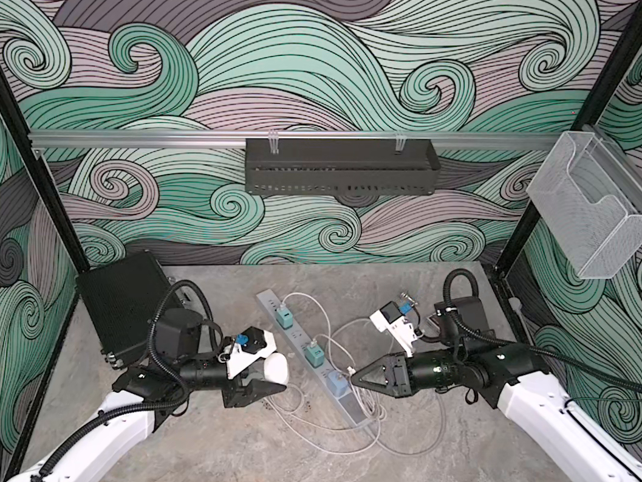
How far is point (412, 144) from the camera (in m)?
0.951
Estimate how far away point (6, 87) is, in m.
0.882
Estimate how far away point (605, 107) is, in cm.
89.8
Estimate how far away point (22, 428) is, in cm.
98.1
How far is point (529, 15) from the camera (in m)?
0.797
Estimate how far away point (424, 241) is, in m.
1.216
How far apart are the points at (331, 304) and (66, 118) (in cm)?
75.4
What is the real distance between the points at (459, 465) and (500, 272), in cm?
62.9
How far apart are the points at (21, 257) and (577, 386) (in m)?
1.274
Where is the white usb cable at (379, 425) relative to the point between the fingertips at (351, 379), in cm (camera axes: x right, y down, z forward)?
9.3, 13.0, 19.3
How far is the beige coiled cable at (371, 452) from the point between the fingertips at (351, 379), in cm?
25.0
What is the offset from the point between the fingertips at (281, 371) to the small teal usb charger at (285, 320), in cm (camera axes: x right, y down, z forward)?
1.5, -7.8, 27.7
